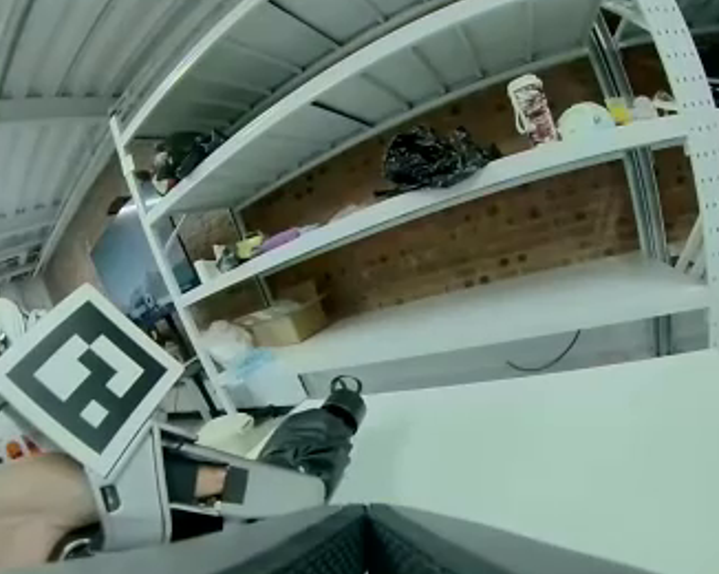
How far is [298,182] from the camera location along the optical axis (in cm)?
175.4

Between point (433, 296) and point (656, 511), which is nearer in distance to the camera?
point (656, 511)

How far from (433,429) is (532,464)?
0.100 metres

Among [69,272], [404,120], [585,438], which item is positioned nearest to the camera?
[585,438]

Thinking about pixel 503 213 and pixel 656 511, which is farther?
pixel 503 213

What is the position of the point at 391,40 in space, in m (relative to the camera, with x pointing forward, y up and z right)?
(0.790, 0.642, 0.075)

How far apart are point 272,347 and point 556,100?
1.628m

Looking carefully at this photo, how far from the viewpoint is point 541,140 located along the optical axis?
76.5cm

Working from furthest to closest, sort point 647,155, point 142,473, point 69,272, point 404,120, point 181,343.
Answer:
point 69,272, point 181,343, point 404,120, point 647,155, point 142,473

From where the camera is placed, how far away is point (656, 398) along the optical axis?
189mm

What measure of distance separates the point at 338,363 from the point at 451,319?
429 millimetres

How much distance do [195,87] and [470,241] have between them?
1351 mm

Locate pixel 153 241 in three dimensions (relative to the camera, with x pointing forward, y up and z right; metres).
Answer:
(1.427, 0.232, -0.944)

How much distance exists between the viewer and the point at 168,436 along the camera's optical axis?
0.136m

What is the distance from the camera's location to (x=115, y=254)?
6.423ft

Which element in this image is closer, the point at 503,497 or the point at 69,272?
the point at 503,497

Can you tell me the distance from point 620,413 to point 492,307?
928mm

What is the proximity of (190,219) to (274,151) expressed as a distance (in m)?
1.212

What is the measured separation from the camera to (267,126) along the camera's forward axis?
1.023 m

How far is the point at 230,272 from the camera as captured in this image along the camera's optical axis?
1260mm

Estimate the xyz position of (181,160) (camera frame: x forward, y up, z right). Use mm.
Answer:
(1230, 515, -692)

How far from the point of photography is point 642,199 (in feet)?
3.390

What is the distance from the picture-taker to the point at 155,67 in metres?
1.792
